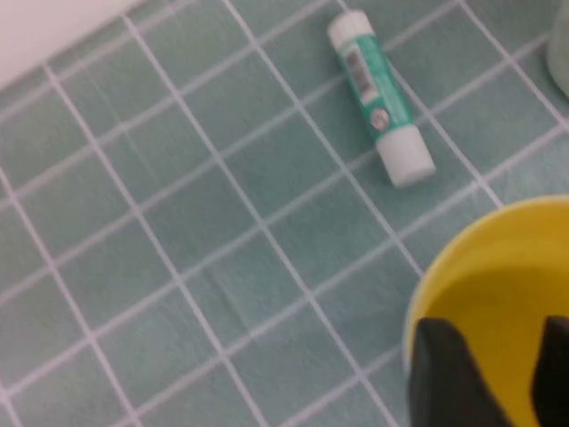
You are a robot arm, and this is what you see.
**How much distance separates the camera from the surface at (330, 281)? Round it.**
0.27 m

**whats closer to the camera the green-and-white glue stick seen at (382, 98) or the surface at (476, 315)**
the surface at (476, 315)

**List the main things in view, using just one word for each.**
bowl, tube, tiles, gripper

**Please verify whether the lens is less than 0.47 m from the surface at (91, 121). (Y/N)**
Y

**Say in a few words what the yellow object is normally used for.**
holding food or drink

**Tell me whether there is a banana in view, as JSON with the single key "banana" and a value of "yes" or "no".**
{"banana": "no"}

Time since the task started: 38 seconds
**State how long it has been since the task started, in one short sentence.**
It has been 38 seconds since the task started.

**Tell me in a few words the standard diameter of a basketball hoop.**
18 inches (about 46 cm)

